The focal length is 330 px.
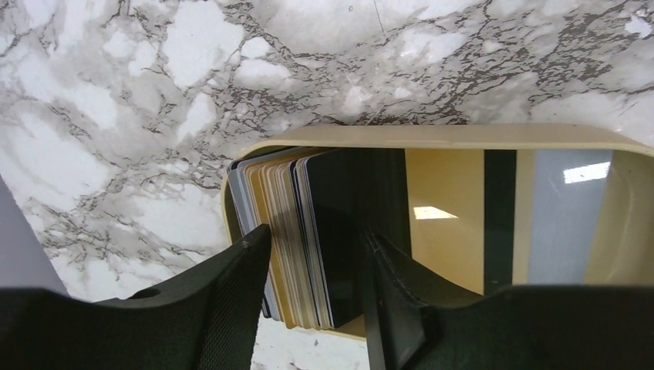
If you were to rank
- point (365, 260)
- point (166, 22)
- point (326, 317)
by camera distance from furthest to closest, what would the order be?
point (166, 22) > point (326, 317) > point (365, 260)

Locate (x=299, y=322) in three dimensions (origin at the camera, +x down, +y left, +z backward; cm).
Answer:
(6.1, 1.4, -15.4)

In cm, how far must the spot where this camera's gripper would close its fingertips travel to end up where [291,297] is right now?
3.1

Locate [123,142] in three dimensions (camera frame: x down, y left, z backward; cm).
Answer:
(-3.4, 14.7, -23.7)

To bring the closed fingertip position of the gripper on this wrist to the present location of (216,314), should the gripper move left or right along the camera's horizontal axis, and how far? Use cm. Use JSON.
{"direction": "left", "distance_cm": 1.8}

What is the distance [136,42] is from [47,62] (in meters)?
0.088

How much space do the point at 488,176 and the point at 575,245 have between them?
0.179ft

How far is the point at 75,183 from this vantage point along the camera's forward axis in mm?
272

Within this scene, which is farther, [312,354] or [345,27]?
[312,354]

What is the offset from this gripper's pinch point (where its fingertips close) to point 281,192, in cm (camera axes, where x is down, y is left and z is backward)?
(-1.7, 1.2, 1.6)

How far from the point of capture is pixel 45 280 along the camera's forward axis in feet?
1.146

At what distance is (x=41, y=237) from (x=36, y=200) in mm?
44

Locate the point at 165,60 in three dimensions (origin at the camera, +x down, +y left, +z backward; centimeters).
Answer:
(-7.8, 9.9, -20.0)

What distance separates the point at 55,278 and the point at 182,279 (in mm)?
363

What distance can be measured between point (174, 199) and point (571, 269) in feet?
0.800

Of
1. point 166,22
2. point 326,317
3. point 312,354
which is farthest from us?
point 312,354

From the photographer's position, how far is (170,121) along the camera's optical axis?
0.215 meters

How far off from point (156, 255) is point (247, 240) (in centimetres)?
19.1

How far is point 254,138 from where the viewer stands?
0.198 m

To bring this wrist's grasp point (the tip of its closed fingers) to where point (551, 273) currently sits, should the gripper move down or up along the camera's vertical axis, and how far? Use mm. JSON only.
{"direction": "down", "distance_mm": 23}

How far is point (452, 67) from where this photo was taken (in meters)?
0.149

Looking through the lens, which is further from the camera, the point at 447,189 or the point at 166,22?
the point at 166,22

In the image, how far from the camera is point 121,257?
28.7 centimetres

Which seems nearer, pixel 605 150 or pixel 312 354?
pixel 605 150

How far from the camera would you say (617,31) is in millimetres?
125

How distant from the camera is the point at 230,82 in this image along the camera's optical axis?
7.49 inches

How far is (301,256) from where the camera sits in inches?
5.52
